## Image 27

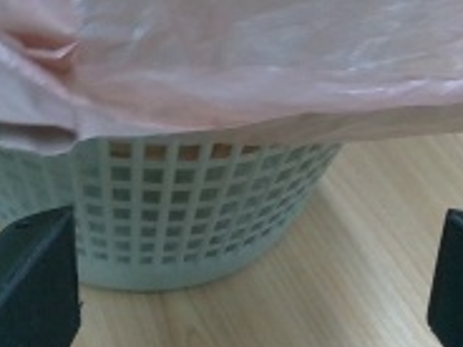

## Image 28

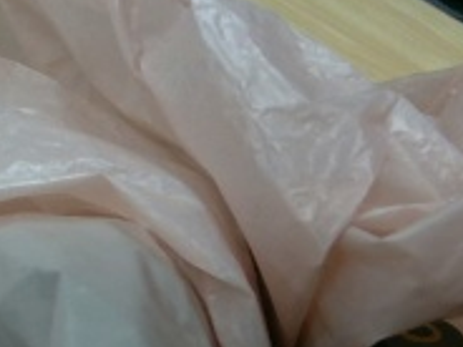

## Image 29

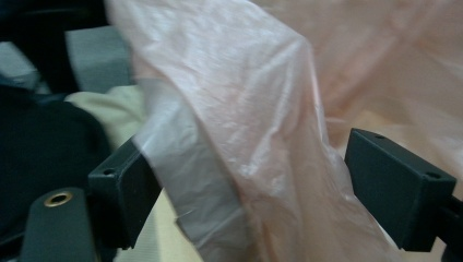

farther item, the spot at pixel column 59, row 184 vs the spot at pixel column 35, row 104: the spot at pixel column 35, row 104
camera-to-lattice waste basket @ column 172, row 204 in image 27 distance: 19.0cm
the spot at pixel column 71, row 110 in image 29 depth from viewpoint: 37.9cm
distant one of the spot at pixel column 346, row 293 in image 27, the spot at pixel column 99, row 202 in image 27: the spot at pixel column 346, row 293 in image 27
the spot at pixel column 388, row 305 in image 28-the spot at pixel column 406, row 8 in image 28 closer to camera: the spot at pixel column 388, row 305 in image 28
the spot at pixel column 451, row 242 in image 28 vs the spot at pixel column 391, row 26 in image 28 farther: the spot at pixel column 391, row 26 in image 28
